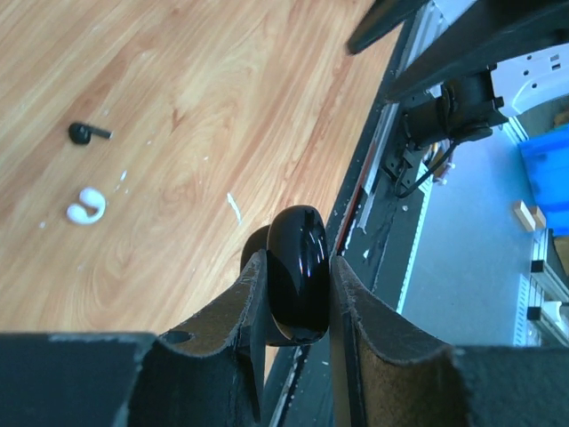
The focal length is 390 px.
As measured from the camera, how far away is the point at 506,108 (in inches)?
17.76

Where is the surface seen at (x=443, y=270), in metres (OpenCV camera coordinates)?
(0.250, 0.090, 0.591)

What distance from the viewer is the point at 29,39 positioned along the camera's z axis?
303 mm

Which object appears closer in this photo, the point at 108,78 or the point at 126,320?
the point at 126,320

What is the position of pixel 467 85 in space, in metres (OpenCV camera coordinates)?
(0.235, -0.164, 0.482)

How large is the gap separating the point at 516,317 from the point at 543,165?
13.97 inches

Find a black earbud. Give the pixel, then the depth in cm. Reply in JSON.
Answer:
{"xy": [86, 132], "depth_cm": 30.8}

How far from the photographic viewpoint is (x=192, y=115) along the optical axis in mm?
375

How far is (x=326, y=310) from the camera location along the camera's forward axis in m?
0.138

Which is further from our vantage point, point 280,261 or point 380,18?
point 380,18

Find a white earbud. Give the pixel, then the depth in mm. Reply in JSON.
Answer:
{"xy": [86, 207], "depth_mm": 306}

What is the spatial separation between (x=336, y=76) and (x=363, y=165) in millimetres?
124

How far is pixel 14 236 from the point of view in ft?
0.908

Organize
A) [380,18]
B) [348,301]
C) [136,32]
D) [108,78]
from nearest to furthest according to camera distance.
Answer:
[348,301] → [380,18] → [108,78] → [136,32]

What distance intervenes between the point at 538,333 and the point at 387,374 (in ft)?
2.969

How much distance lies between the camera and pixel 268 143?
1.393ft

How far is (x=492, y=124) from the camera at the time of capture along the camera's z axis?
0.485 meters

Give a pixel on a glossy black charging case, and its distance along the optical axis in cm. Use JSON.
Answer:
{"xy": [299, 271], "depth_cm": 13.5}

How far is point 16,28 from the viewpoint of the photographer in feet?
0.980

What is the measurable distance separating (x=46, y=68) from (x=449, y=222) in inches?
22.47
